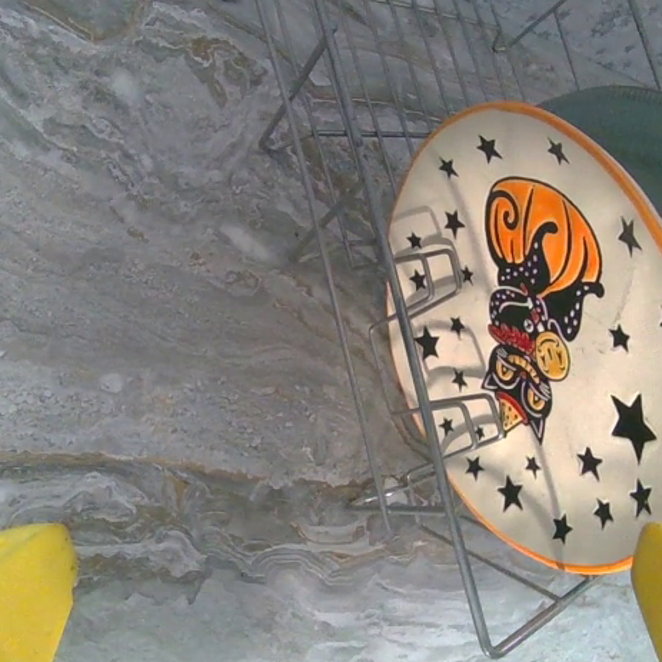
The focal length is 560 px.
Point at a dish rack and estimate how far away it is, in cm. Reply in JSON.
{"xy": [372, 72], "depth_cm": 42.9}
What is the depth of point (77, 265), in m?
0.286
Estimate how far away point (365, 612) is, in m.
0.326
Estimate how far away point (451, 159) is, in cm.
26.4
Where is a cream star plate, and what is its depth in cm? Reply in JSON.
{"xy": [572, 335], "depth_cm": 22.6}
